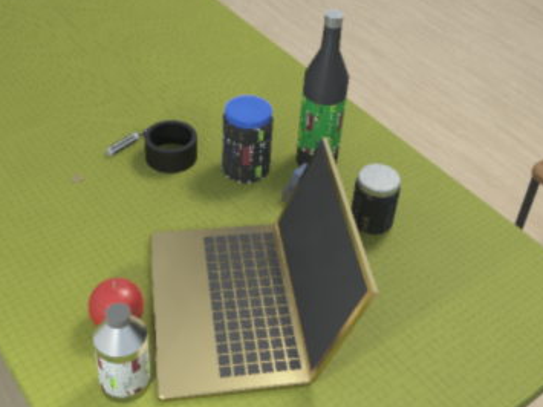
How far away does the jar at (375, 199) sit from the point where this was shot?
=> In camera coordinates, the jar at (375, 199) has a depth of 4.0 feet.
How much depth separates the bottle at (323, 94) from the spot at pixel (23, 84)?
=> How much farther the spot at pixel (23, 84) is than the bottle at (323, 94) from the camera: 0.9 feet.
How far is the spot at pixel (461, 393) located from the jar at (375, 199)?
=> The estimated distance from the jar at (375, 199) to the spot at pixel (461, 393) is 1.1 feet.
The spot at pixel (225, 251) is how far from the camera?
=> From where the picture was taken, the spot at pixel (225, 251) is about 3.9 feet away.
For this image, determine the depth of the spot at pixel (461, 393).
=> The spot at pixel (461, 393) is at a depth of 3.4 feet.
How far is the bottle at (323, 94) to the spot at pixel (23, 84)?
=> distance from the bottle at (323, 94) to the spot at pixel (23, 84) is roughly 2.1 feet
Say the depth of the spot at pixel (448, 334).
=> Looking through the camera, the spot at pixel (448, 334) is about 3.7 feet away.
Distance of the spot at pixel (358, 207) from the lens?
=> From the viewpoint of this photo, the spot at pixel (358, 207) is 4.1 feet away.
